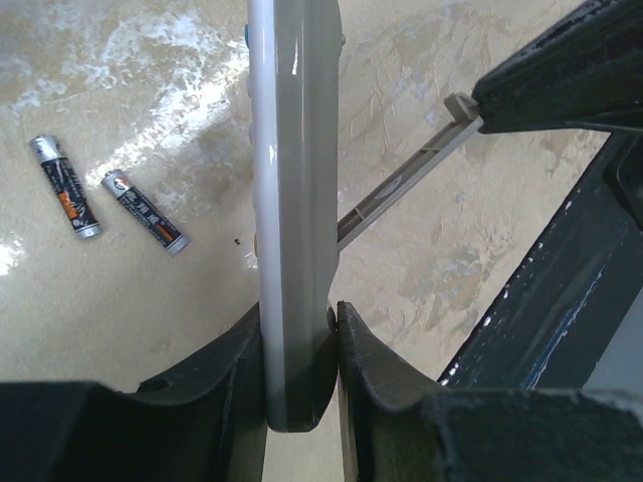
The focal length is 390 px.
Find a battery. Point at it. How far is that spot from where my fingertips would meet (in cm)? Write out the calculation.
Where the fingertips would meet: at (306, 308), depth ≈ 14.8 cm
Battery: at (54, 163), depth ≈ 15.2 cm
Forward = object depth − fingertip depth = 15.2 − 14.8 = 0.4 cm
Right of the fingertips ≈ -9.9 cm
Down from the fingertips ≈ -5.6 cm
Total distance = √(forward² + right² + down²) = √(0.4² + (-9.9)² + (-5.6)²) = 11.4 cm
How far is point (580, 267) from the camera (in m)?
0.297
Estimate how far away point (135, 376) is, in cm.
17.5
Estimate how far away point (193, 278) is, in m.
0.184
